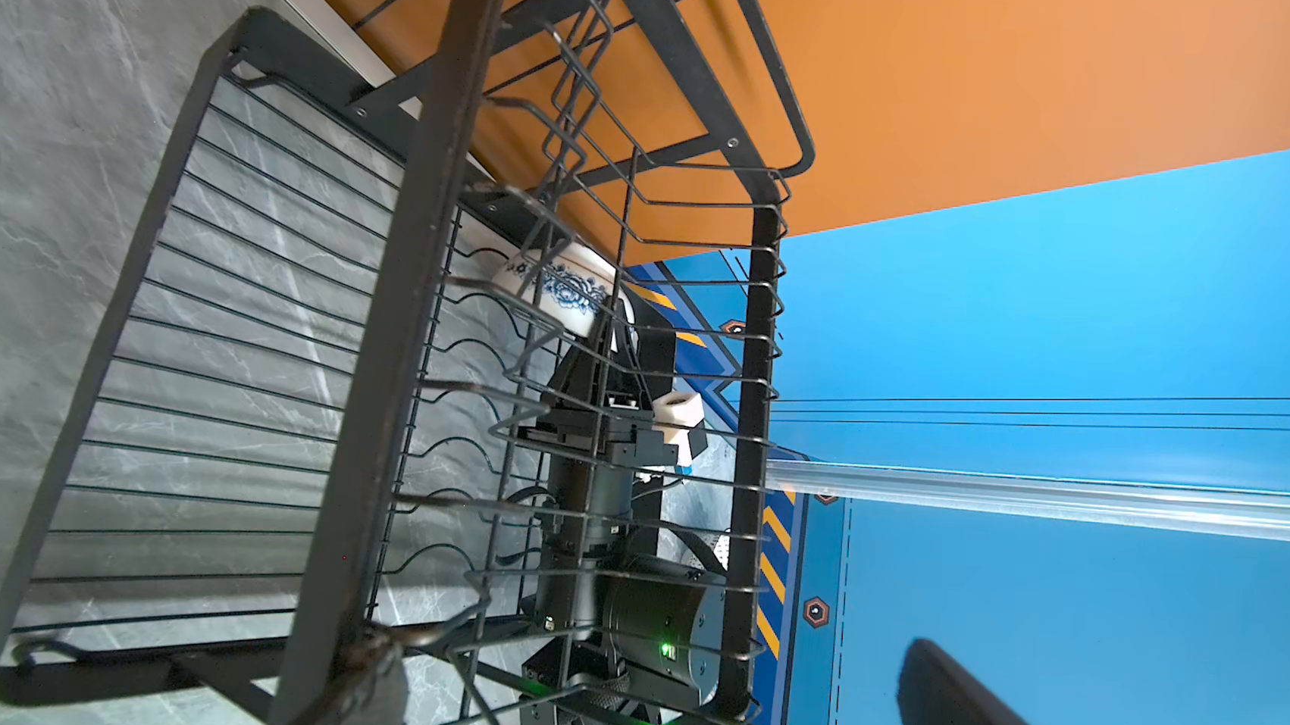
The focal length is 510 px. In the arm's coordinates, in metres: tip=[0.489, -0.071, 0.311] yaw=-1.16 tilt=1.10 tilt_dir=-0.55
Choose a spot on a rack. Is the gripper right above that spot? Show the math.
Rack: at (293, 513)
Going straight down, the gripper lands at: (136, 519)
Offset right in the picture: about 0.067 m
Offset up in the picture: about -0.006 m
Picture right, in the arm's axes = (cos(yaw), sin(yaw)) = (cos(-1.16), sin(-1.16)) = (0.399, -0.917)
Picture up, in the arm's axes = (-sin(yaw), cos(yaw)) = (0.917, 0.399)
Move = offset right * picture right + offset up * picture up = 0.067 * (0.399, -0.917) + (-0.006) * (0.917, 0.399) = (0.021, -0.064) m
New position = tip + move = (0.489, -0.071) + (0.021, -0.064) = (0.510, -0.135) m
Length of the move = sqrt(0.021^2 + (-0.064)^2) = 0.067 m
Lined up (within 0.02 m)? 0.067 >= 0.02, so no
